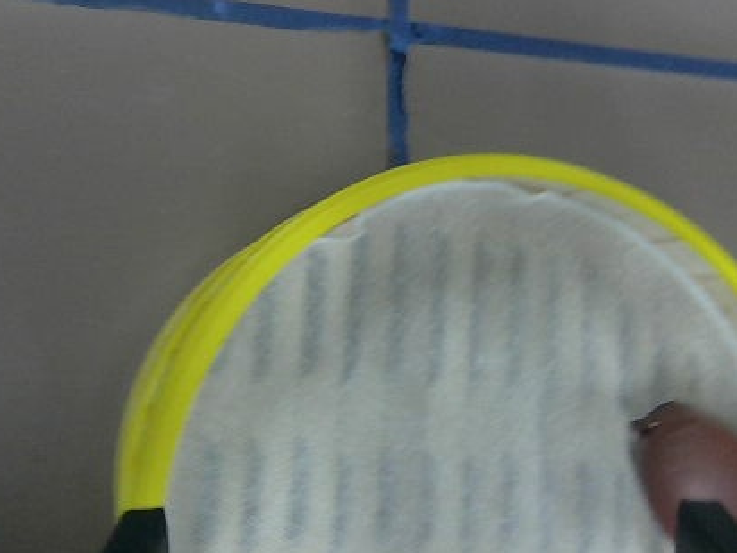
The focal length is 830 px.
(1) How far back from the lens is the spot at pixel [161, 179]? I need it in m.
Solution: Looks like 0.330 m.
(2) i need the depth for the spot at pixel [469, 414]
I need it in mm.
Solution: 273 mm.
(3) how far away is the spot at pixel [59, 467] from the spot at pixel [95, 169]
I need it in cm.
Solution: ~11.5 cm
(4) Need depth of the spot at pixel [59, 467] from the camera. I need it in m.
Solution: The camera is 0.313 m from the spot at pixel [59, 467].
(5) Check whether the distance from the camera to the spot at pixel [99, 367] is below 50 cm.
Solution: yep
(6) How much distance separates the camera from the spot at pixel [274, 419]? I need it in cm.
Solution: Somewhere near 25.3 cm.
